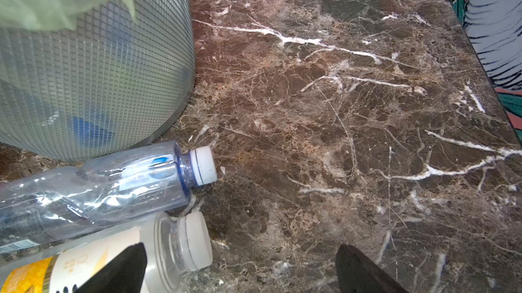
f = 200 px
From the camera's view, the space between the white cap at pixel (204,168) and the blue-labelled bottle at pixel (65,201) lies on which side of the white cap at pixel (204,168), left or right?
Left.

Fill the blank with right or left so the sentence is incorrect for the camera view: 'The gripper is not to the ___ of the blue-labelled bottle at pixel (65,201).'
Right.

